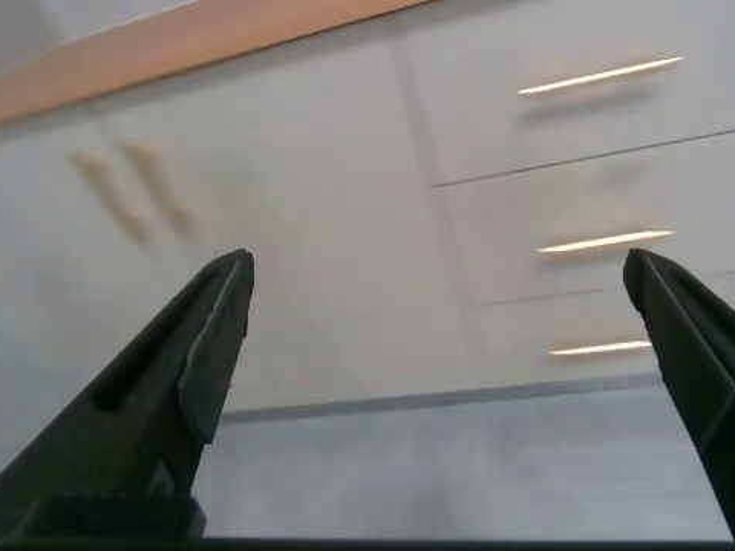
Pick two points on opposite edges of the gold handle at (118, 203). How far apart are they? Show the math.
True span ≈ 14.9 cm
Opposite edges: (81, 153), (145, 239)
Apparent span = √((145 - 81)² + (239 - 153)²) = 107 px
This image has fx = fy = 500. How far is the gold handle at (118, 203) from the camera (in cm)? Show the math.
Distance from the camera = focal length × true span / apparent span = 500 × 14.9 / 107 = 69.6 cm
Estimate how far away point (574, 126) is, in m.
0.610
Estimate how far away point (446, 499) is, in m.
0.939
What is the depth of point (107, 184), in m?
0.710
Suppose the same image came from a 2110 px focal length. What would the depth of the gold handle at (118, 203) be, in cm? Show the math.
Distance from the camera = focal length × true span / apparent span = 2110 × 14.9 / 107 = 293.8 cm
